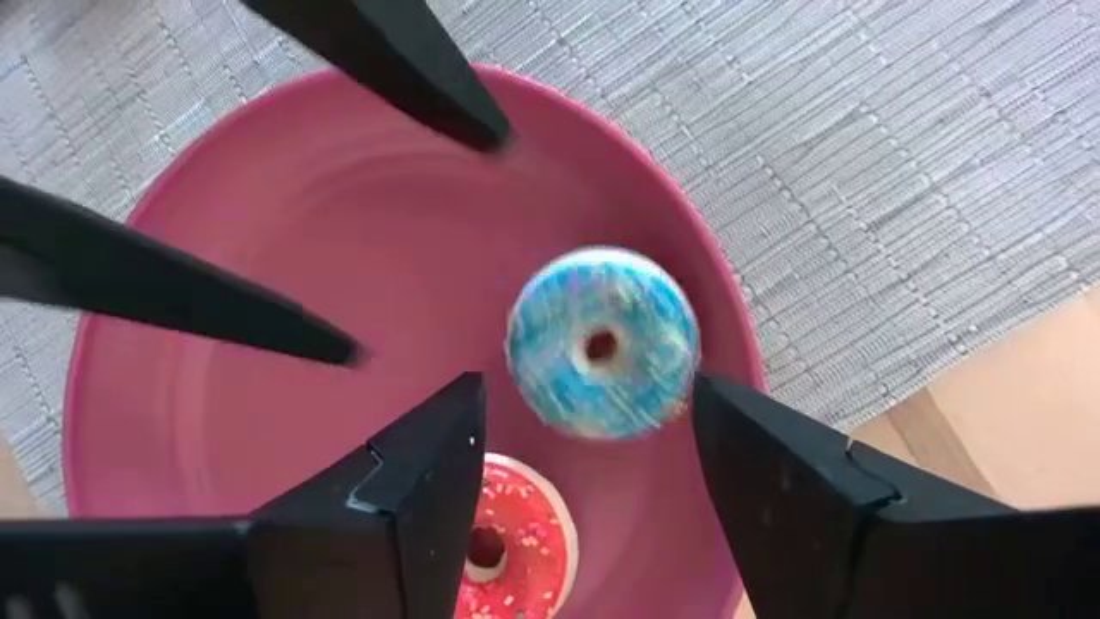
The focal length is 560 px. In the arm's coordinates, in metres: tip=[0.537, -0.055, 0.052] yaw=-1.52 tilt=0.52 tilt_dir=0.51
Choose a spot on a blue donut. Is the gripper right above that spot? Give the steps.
Blue donut: at (600, 344)
Going straight down, the gripper lands at: (618, 399)
Error right in the picture ≈ -0.004 m
Error up in the picture ≈ 0.013 m
Picture right, in the arm's axes = (cos(yaw), sin(yaw)) = (cos(-1.52), sin(-1.52)) = (0.051, -0.999)
Picture up, in the arm's axes = (-sin(yaw), cos(yaw)) = (0.999, 0.051)
Move = error right × picture right + error up × picture up = -0.004 × (0.051, -0.999) + 0.013 × (0.999, 0.051) = (0.013, 0.005) m
Goal = tip + move = (0.537, -0.055) + (0.013, 0.005) = (0.550, -0.050) m
Length of the move = √(0.013² + 0.005²) = 0.014 m
Lined up (within 0.02 m)? 0.014 < 0.02, so yes
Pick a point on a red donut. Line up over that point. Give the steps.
Red donut: at (499, 537)
Going straight down, the gripper lands at: (618, 399)
Error right in the picture ≈ -0.030 m
Error up in the picture ≈ -0.034 m
Picture right, in the arm's axes = (cos(yaw), sin(yaw)) = (cos(-1.52), sin(-1.52)) = (0.051, -0.999)
Picture up, in the arm's axes = (-sin(yaw), cos(yaw)) = (0.999, 0.051)
Move = error right × picture right + error up × picture up = -0.030 × (0.051, -0.999) + (-0.034) × (0.999, 0.051) = (-0.035, 0.028) m
Goal = tip + move = (0.537, -0.055) + (-0.035, 0.028) = (0.502, -0.027) m
Length of the move = √((-0.035)² + 0.028²) = 0.045 m
Already lined up (within 0.02 m)? 0.045 ≥ 0.02, so no
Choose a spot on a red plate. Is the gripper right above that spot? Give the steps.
Red plate: at (258, 205)
Going straight down, the gripper lands at: (618, 399)
Error right in the picture ≈ -0.111 m
Error up in the picture ≈ 0.057 m
Picture right, in the arm's axes = (cos(yaw), sin(yaw)) = (cos(-1.52), sin(-1.52)) = (0.051, -0.999)
Picture up, in the arm's axes = (-sin(yaw), cos(yaw)) = (0.999, 0.051)
Move = error right × picture right + error up × picture up = -0.111 × (0.051, -0.999) + 0.057 × (0.999, 0.051) = (0.051, 0.114) m
Goal = tip + move = (0.537, -0.055) + (0.051, 0.114) = (0.588, 0.059) m
Length of the move = √(0.051² + 0.114²) = 0.125 m
Lined up (within 0.02 m)? 0.125 ≥ 0.02, so no
